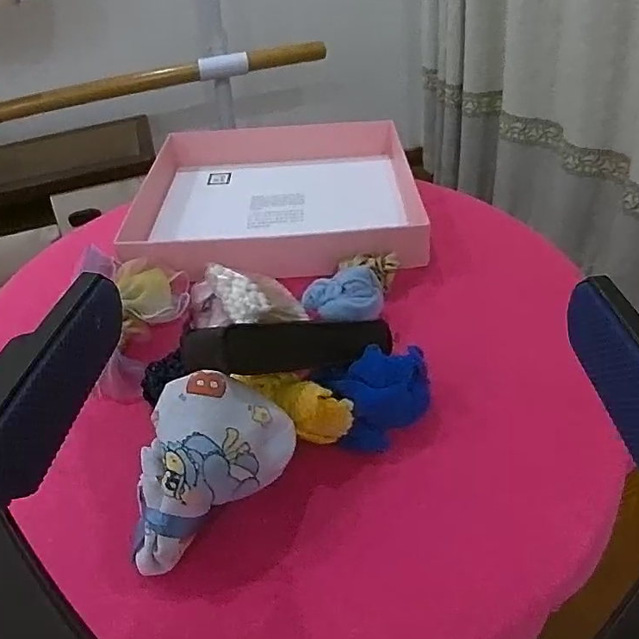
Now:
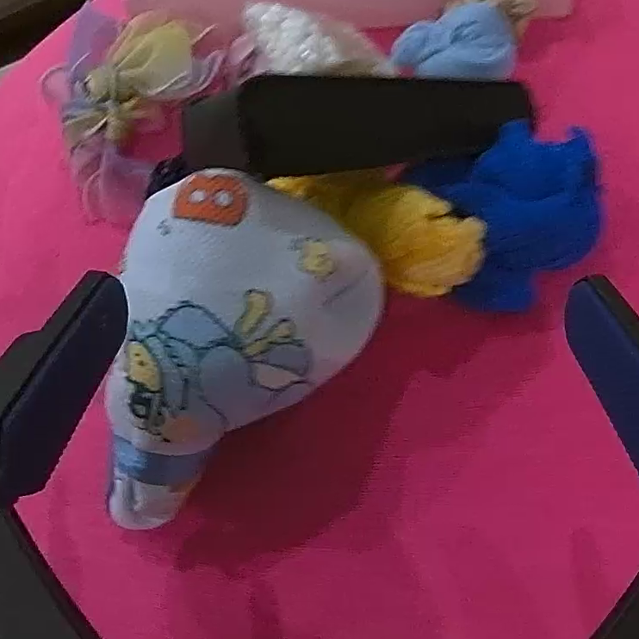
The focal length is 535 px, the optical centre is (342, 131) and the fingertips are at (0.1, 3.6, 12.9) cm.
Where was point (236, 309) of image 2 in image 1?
[221, 436]
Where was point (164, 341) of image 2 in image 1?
[186, 451]
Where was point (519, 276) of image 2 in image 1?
[377, 431]
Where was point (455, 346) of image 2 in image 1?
[340, 471]
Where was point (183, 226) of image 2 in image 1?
[192, 397]
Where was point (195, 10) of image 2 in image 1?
[166, 259]
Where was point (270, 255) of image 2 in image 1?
[237, 412]
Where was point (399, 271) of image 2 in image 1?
[304, 427]
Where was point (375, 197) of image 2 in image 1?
[291, 388]
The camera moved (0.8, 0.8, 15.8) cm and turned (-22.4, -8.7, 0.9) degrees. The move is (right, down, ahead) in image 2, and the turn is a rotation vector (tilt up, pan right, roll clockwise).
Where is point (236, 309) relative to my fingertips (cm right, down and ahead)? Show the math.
Same point in image 1: (221, 436)
Lens distortion: too large to triangulate
Estimated depth ~ 13.7 cm
Right of the camera ~ -2.9 cm
Down from the camera ~ 4.8 cm
Offset = (right, down, depth) - fingertips = (-2.9, 4.8, 13.7) - (0.1, 3.6, 12.9) = (-3.0, 1.2, 0.8) cm
Between the fingers? maybe
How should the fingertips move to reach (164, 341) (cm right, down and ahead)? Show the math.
Same point in image 1: (186, 451)
Lens distortion: too large to triangulate
Estimated depth ~ 13.1 cm
Right of the camera ~ -4.8 cm
Down from the camera ~ 5.7 cm
Offset = (right, down, depth) - fingertips = (-4.8, 5.7, 13.1) - (0.1, 3.6, 12.9) = (-4.9, 2.1, 0.2) cm
Between the fingers? no
